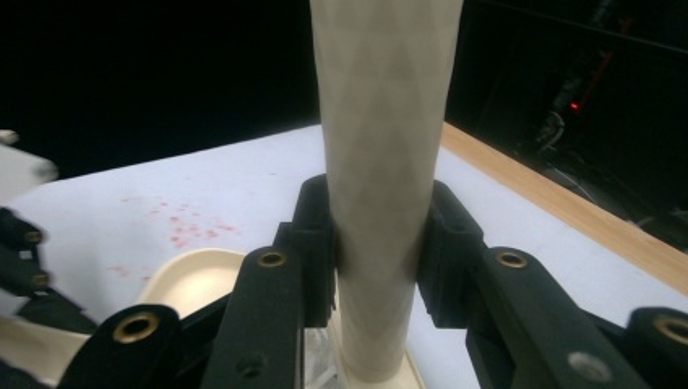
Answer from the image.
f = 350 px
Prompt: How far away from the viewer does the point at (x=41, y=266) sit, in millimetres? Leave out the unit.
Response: 179

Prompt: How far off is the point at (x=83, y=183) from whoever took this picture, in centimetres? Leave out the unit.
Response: 31.0

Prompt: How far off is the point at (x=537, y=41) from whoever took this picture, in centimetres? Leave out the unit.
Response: 116.2

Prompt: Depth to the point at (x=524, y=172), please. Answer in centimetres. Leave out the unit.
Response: 43.5

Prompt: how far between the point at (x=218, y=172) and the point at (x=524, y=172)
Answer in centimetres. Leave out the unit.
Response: 35.8

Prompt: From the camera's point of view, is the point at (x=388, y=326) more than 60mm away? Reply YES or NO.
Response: YES

